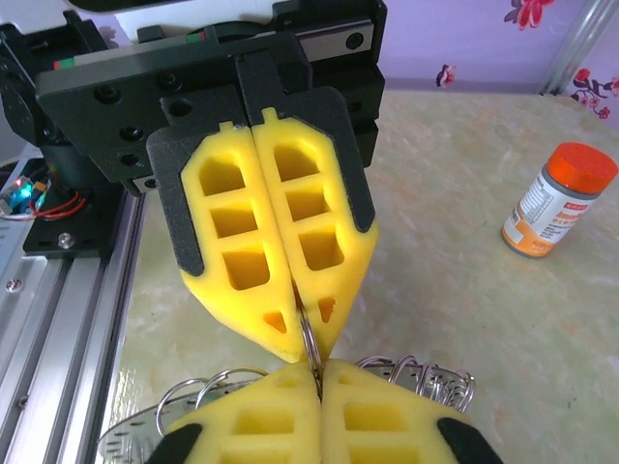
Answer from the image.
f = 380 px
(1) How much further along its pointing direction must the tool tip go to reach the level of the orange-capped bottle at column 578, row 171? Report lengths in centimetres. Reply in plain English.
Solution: The axial distance from the jaws to the orange-capped bottle at column 578, row 171 is 23.8 centimetres.
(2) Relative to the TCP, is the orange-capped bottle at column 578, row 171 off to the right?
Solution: yes
